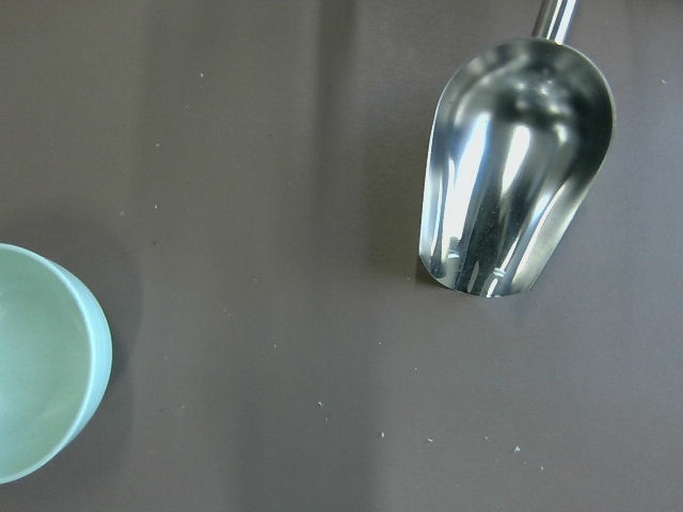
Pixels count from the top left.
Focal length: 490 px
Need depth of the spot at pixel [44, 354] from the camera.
About 331 mm
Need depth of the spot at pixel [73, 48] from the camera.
About 351 mm
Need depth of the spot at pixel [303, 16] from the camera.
About 336 mm
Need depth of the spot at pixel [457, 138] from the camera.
About 292 mm
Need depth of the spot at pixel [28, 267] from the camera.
About 302 mm
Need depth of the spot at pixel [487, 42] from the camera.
About 323 mm
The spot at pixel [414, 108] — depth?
About 323 mm
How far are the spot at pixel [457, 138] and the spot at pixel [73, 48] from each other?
About 278 mm
